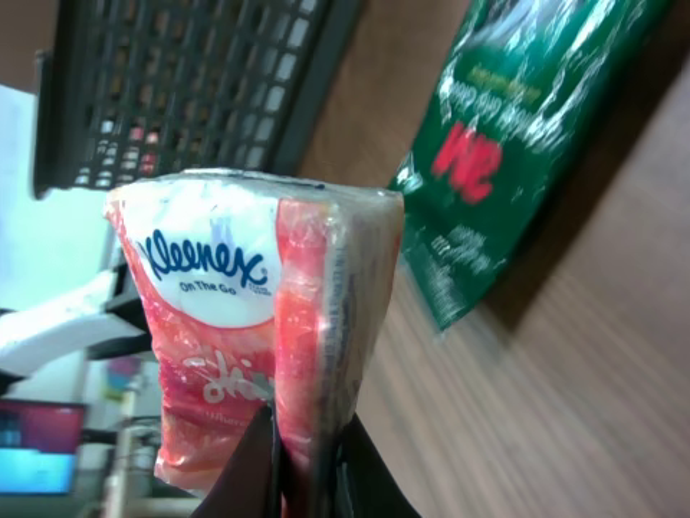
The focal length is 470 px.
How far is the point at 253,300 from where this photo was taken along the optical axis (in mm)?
81

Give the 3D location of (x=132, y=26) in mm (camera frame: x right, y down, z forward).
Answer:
(-200, -219, 422)

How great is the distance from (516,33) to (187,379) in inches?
9.15

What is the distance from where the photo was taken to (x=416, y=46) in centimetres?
36.7

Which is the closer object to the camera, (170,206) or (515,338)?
(170,206)

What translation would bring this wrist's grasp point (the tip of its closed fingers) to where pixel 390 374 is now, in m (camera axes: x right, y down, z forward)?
(0.037, 0.041, 0.214)

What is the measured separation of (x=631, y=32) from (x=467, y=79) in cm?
9.6

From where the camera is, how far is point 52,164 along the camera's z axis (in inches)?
19.64

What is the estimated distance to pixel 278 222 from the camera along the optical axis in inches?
2.88

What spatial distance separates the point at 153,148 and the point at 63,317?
20.1 cm

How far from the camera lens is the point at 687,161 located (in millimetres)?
176

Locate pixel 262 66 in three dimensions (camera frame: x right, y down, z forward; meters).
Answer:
(-0.089, -0.206, 0.492)

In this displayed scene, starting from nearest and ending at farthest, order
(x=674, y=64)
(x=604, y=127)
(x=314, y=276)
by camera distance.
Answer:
(x=314, y=276)
(x=674, y=64)
(x=604, y=127)

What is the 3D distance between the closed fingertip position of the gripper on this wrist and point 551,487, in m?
0.147

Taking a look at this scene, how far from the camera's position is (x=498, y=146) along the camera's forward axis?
9.41 inches

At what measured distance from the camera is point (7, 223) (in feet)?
8.584

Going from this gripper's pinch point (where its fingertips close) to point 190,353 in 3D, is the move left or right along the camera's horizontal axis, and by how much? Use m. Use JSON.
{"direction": "left", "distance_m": 0.024}

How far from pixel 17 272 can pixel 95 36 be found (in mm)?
2987

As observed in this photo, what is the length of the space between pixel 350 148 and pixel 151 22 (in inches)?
8.86

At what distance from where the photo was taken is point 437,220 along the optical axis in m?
0.275

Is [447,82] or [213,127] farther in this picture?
[213,127]

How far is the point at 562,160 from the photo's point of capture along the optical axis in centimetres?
20.2

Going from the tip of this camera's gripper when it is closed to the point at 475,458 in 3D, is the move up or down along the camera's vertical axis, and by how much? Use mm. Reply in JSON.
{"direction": "down", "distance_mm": 63}

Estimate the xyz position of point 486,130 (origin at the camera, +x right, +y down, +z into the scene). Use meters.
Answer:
(0.074, -0.067, 0.250)

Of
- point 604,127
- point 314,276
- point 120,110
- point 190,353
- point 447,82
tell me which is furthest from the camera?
point 120,110

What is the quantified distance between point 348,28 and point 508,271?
36.7 centimetres

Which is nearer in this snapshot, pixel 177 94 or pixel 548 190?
pixel 548 190
